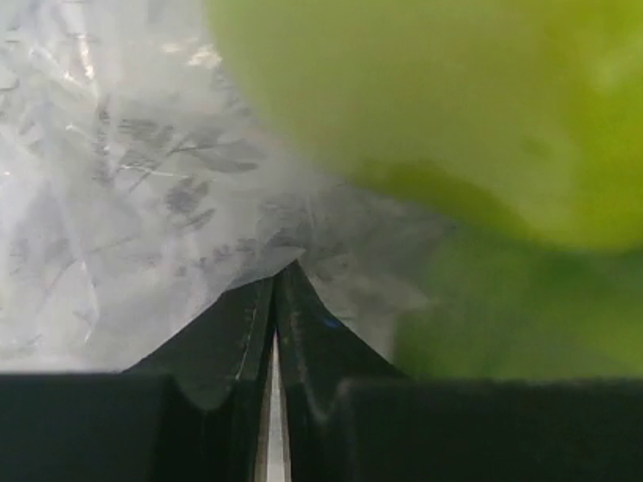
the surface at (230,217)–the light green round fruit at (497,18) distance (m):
0.07
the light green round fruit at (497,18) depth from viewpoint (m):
0.11
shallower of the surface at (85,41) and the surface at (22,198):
surface at (85,41)
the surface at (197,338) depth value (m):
0.09
